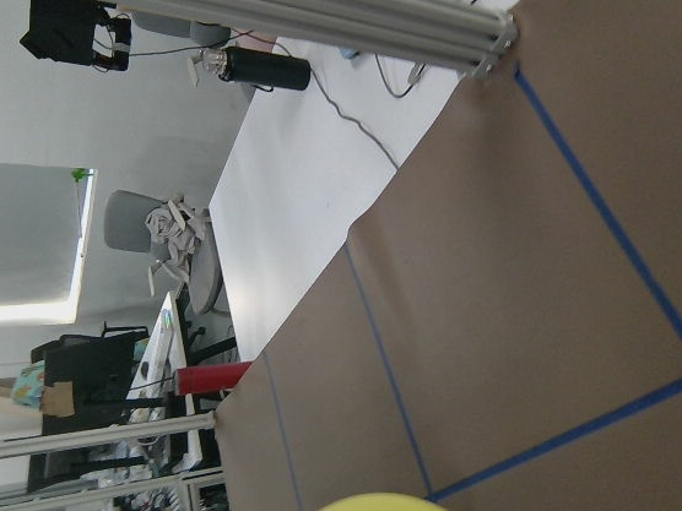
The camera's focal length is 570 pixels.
[INFO] true distance the spot at (404,390) to the spot at (564,340): 28.2 cm
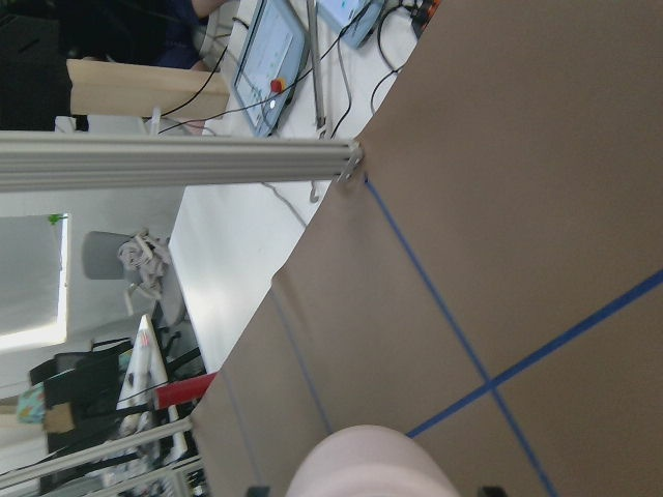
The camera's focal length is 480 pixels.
[INFO] true distance the spot at (472,107) to the spot at (362,363): 39.8 cm
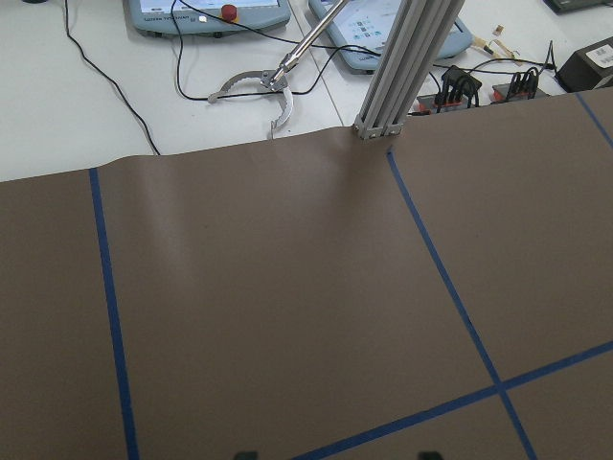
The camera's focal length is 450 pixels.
[INFO] true distance the spot at (93,356) to the spot at (548,43): 110.2 cm
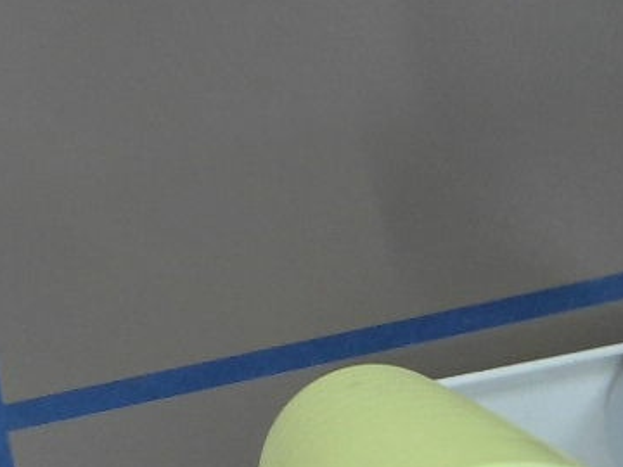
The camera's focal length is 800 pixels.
[INFO] true distance the spot at (573,26) to the spot at (530,466): 22.3 cm
